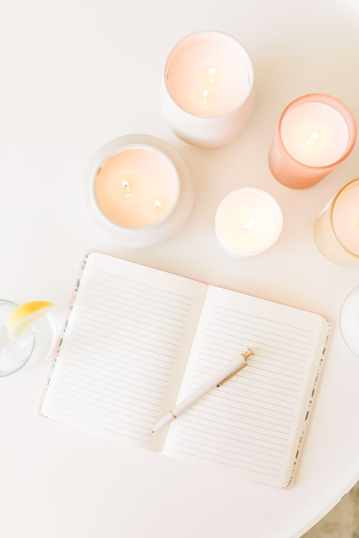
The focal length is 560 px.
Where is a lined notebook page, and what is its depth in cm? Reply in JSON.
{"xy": [254, 393], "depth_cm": 59.4}
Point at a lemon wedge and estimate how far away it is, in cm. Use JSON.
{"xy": [26, 316], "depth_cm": 55.3}
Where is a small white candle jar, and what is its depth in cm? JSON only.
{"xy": [208, 89], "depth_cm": 58.4}
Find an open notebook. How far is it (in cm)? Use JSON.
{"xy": [176, 355], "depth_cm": 59.9}
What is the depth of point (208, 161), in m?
0.621
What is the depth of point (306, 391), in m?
0.591
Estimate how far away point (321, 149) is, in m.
0.582
